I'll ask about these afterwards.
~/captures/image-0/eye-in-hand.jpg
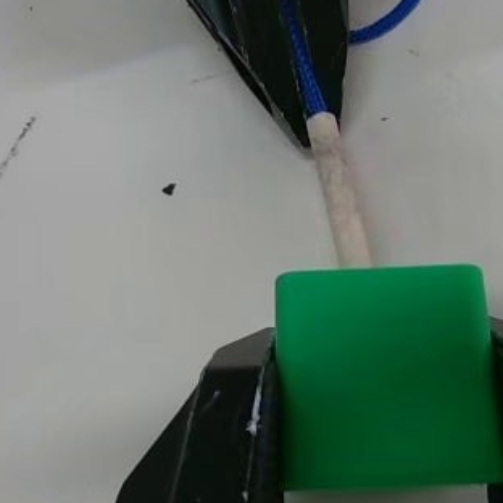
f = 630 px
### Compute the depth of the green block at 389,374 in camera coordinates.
80 mm

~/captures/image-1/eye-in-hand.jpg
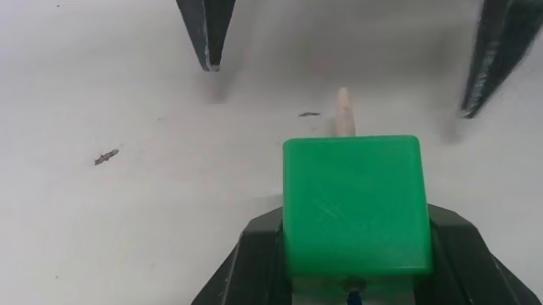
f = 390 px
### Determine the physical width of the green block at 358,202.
28 mm

